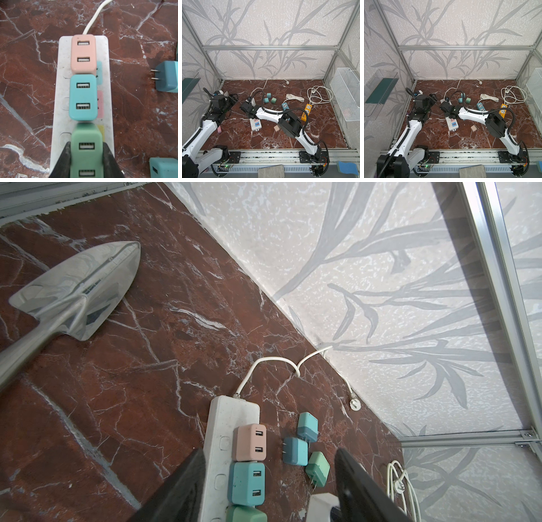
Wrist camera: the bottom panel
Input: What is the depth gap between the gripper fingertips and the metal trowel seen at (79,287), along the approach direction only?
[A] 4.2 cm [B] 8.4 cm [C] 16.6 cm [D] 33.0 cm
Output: [C]
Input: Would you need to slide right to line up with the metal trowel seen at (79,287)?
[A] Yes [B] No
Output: [B]
